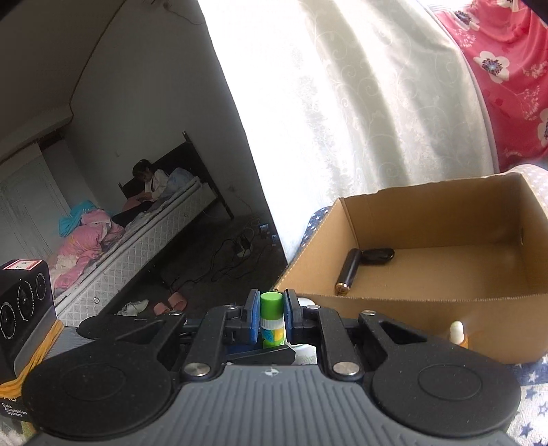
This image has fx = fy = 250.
### what is distance of the surface at (x=223, y=297) to the camera
1.4 m

### How far is the surface at (x=112, y=95) from the surface at (x=215, y=216)?
1.9 m

### what is distance of the surface at (x=112, y=95) to the camera
2.1 m

### please estimate depth for the surface at (x=215, y=216)
2.5 m

